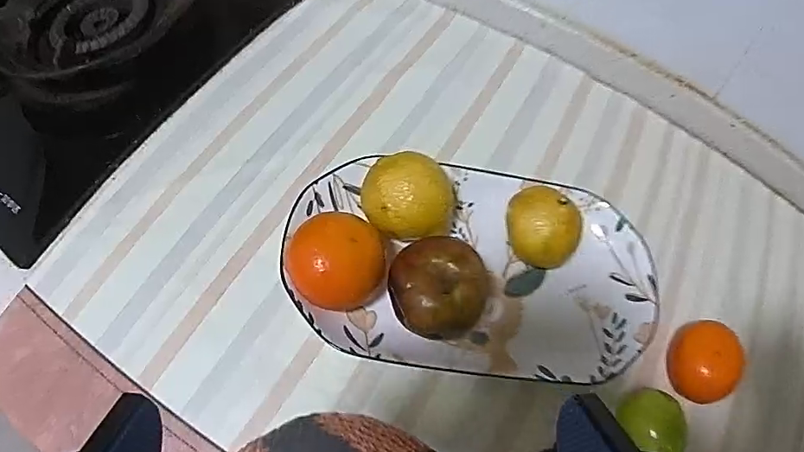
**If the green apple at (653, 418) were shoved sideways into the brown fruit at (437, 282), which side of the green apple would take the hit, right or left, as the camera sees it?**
left

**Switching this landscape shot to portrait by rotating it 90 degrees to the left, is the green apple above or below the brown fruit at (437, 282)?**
above

